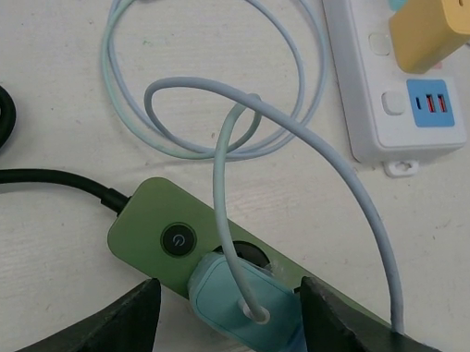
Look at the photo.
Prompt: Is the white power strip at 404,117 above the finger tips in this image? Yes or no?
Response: Yes.

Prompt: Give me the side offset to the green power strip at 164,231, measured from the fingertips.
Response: Left by 3.3 centimeters.

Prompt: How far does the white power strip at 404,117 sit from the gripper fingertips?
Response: ~16.3 centimeters.

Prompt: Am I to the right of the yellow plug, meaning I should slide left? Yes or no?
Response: No.

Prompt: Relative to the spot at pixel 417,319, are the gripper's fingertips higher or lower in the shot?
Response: Higher.

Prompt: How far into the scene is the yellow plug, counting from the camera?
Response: ~20.9 centimeters.

